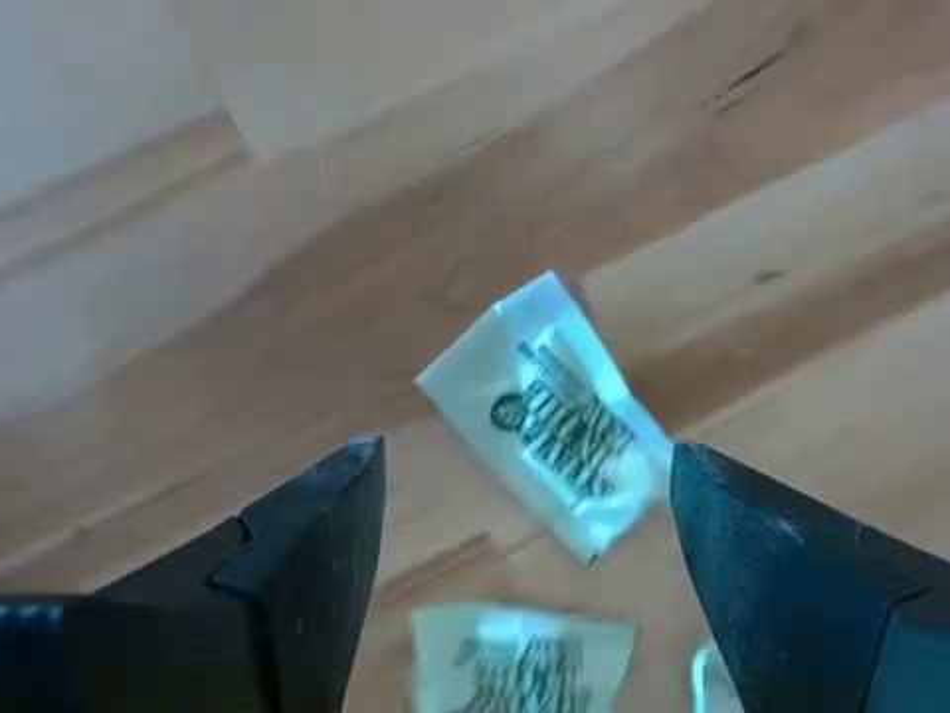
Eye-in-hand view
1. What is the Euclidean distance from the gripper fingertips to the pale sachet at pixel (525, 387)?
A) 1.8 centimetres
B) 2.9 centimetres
B) 2.9 centimetres
